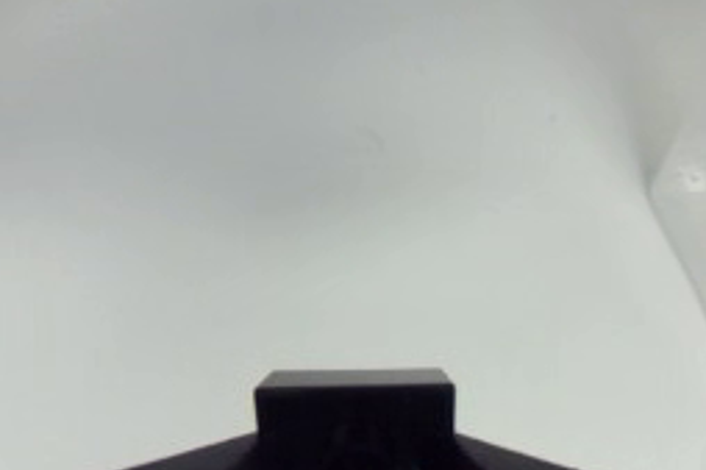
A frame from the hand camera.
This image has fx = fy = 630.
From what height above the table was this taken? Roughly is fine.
286 millimeters
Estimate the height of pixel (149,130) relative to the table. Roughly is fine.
0 millimeters
